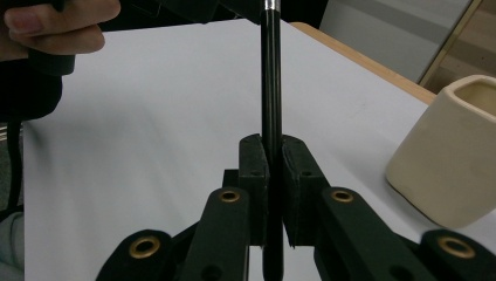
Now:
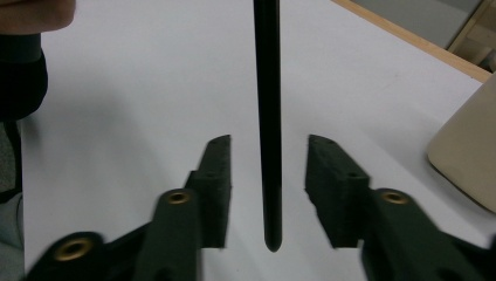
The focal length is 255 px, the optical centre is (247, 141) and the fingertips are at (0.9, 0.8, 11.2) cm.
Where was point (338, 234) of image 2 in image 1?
[296, 233]
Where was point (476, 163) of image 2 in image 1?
[422, 182]
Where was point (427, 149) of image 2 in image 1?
[386, 169]
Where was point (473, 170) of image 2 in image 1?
[421, 188]
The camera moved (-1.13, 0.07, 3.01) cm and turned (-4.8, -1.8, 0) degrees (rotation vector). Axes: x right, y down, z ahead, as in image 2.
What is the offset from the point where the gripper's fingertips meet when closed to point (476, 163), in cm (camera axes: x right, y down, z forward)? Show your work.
Match in image 1: (422, 182)
Lens distortion: small
Without the rotation = (422, 182) rotated by (4.8, 1.8, 0) degrees = (432, 161)
Parallax in x = 432 - 476 = -44 px
Pixels from centre = 432 - 247 = 185 px
Depth = (focal length · move right - pixels from centre · move ahead) / parallax = (255 · (-1.13) - 185 · 3.01) / (-44) = (-288.15 - 556.85) / (-44) = -845 / (-44) = 19.2 cm
Right of the camera ≈ 17.5 cm
Down from the camera ≈ 1.7 cm
Offset = (right, down, depth) - fingertips = (17.5, 1.7, 19.2) - (0.9, 0.8, 11.2) = (16.6, 0.9, 8.0) cm
Would closing now pinch that exact spot? no
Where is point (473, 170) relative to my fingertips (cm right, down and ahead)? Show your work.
Match in image 1: (421, 188)
Lens distortion: small
Without the rotation = (421, 188) rotated by (4.8, 1.8, 0) degrees = (431, 167)
Parallax in x = 431 - 473 = -42 px
Pixels from centre = 431 - 247 = 184 px
Depth = (focal length · move right - pixels from centre · move ahead) / parallax = (255 · (-1.13) - 184 · 3.01) / (-42) = (-288.15 - 553.84) / (-42) = -841.99 / (-42) = 20.0 cm
Right of the camera ≈ 18.0 cm
Down from the camera ≈ 2.3 cm
Offset = (right, down, depth) - fingertips = (18.0, 2.3, 20.0) - (0.9, 0.8, 11.2) = (17.1, 1.5, 8.8) cm
Would closing now pinch that exact spot? no
